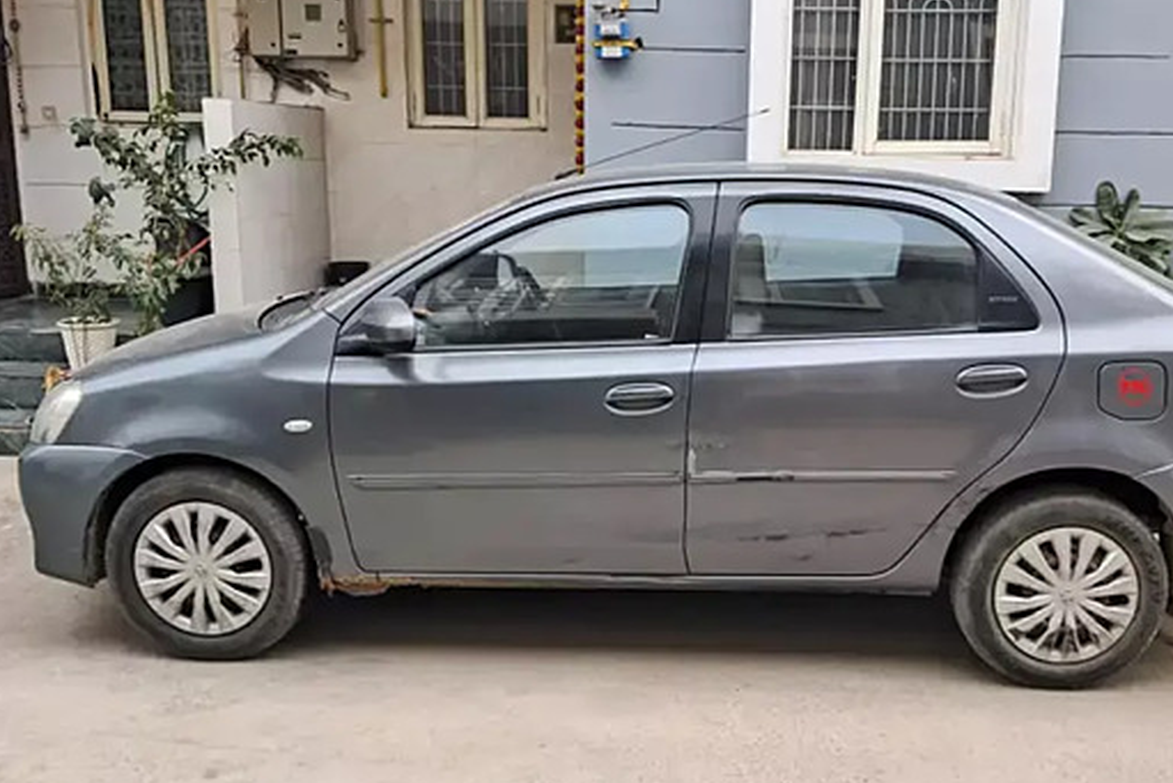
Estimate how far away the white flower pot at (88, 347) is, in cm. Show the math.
Edge pixels: (58, 331), (118, 331)
Real size ≈ 32.3 cm
Apparent size = 118 − 58 = 60 px
Focal length ≈ 1170 px
Distance = focal length × real size / apparent size = 1170 × 32.3 / 60 = 629.9 cm
